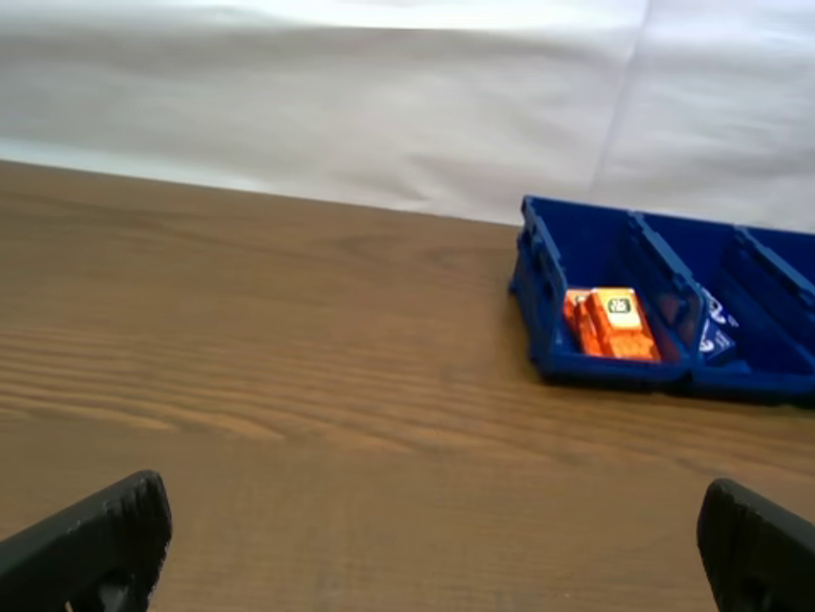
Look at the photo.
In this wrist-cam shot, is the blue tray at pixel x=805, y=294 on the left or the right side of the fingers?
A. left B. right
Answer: B. right
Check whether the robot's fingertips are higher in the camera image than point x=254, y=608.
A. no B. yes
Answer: B. yes
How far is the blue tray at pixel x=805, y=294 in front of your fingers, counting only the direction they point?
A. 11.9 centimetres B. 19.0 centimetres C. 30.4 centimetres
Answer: C. 30.4 centimetres
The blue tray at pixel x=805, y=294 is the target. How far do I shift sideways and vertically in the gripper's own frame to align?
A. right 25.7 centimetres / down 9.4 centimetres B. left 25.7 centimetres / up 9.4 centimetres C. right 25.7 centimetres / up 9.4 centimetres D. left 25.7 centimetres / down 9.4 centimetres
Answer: A. right 25.7 centimetres / down 9.4 centimetres
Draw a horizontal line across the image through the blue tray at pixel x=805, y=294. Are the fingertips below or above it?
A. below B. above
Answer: A. below
